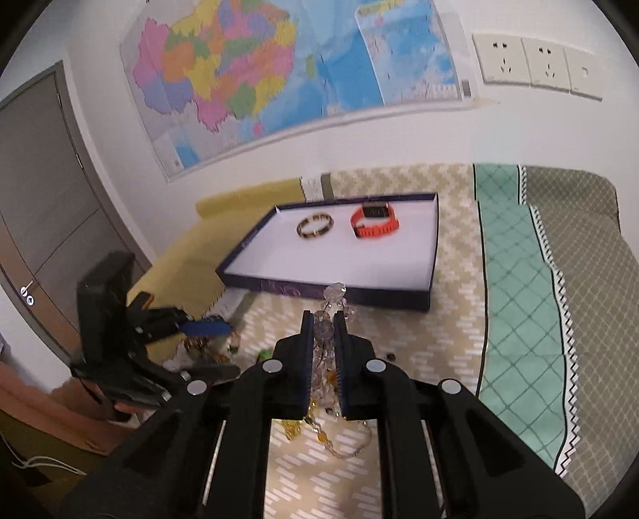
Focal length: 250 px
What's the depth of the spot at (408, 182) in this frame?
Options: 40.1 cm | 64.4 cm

40.1 cm

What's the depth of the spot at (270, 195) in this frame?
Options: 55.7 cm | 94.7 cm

55.7 cm

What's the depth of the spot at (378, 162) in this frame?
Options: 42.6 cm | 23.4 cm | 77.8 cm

42.6 cm

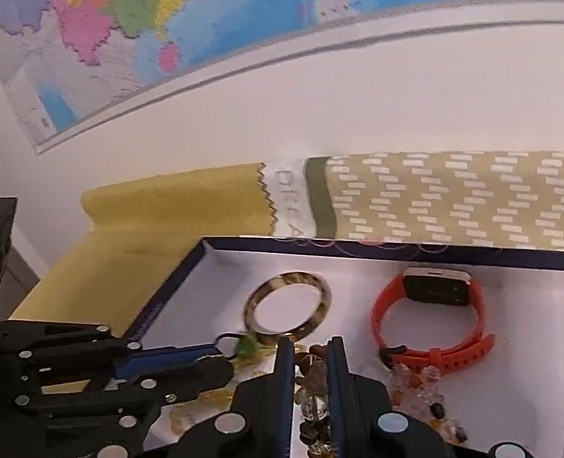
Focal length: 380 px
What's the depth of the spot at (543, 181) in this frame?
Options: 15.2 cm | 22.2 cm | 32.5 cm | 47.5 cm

22.2 cm

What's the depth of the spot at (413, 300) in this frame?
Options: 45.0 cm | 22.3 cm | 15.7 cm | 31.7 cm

22.3 cm

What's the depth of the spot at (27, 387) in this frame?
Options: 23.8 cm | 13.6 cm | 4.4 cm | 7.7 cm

13.6 cm

